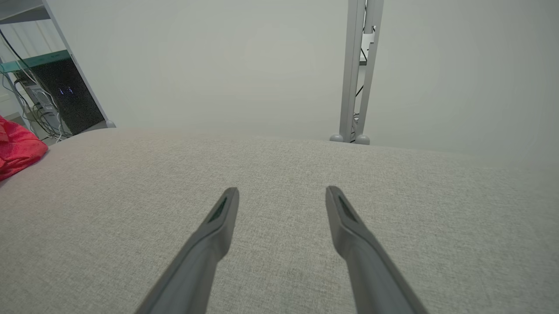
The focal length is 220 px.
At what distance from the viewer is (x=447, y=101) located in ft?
1.62

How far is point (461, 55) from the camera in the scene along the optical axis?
436mm

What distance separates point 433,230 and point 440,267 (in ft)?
0.12

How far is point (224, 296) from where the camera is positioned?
15.2cm

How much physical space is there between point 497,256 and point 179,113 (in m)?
0.86

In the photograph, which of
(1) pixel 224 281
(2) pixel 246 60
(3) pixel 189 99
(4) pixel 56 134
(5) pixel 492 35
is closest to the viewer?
(1) pixel 224 281

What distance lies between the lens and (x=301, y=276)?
0.16 metres

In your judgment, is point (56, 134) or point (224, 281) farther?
point (56, 134)

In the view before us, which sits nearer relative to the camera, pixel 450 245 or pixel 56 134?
pixel 450 245

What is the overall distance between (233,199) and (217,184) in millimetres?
171

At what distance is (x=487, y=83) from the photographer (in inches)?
17.61

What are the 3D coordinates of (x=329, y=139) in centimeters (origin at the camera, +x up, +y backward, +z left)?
(10.6, -64.9, -15.0)

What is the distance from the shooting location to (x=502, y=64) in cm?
41.9

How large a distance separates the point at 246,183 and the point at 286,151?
98 mm

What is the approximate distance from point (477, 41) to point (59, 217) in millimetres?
746

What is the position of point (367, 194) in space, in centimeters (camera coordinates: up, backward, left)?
(-2.1, -22.7, -9.3)

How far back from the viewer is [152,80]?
726mm

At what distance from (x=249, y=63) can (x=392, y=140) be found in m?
0.45

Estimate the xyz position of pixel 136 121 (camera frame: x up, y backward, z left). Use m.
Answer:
(0.218, -0.871, 0.583)

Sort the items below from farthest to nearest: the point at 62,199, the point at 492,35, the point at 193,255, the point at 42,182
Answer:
the point at 492,35 > the point at 42,182 > the point at 62,199 > the point at 193,255

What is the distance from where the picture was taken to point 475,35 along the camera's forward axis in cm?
40.9

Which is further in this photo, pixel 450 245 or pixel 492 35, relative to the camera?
pixel 492 35

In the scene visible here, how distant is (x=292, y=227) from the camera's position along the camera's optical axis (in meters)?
0.20
